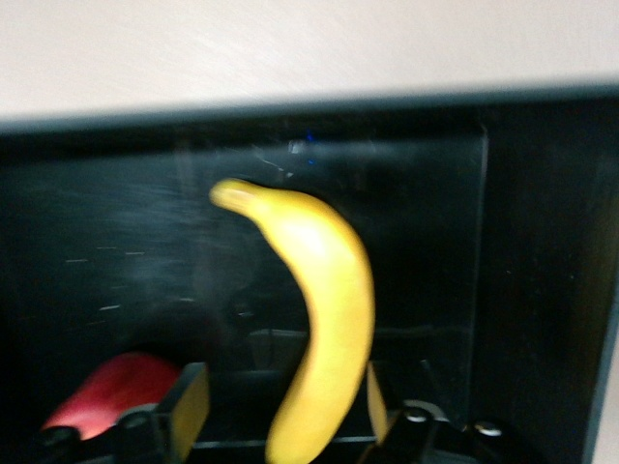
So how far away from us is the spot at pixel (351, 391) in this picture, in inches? Its depth is about 8.5 inches.
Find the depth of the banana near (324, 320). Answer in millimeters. Close to 202 millimeters.
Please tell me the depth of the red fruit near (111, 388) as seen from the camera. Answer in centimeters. 20.8 centimeters.
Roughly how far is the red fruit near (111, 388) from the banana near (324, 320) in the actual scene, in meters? Looks like 0.126 meters.
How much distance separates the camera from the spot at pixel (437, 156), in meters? Estimated at 0.211 meters.
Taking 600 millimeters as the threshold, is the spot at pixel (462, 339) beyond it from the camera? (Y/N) N
